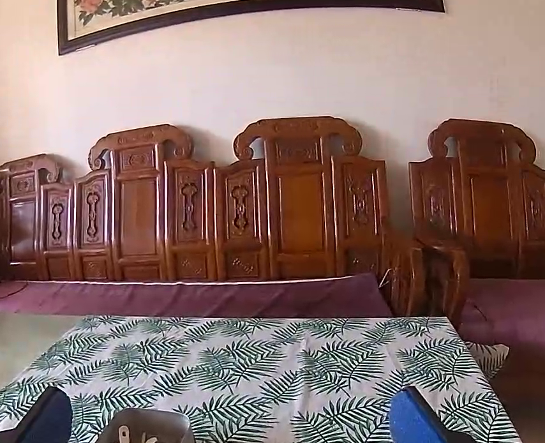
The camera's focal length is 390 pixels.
Prompt: Which is closest to the camera between the surface at (401, 255) and the surface at (453, 53)?
Response: The surface at (401, 255).

Prompt: Is the surface at (104, 285) or the surface at (390, 309) the nearer one?
Response: The surface at (390, 309).

Prompt: For this image, is the camera closer to the surface at (465, 115) or not, when compared with the surface at (2, 226)? Return a boolean.
Response: True

Prompt: How far from the camera would you say the surface at (74, 112) is?
Response: Roughly 1.73m.

Prompt: Compute the norm of the vector from the surface at (453, 53) to the surface at (2, 226).
Response: Roughly 2.39m.

Prompt: What's the spatial distance between the surface at (74, 112) and the surface at (465, 115)?
Response: Roughly 1.80m.

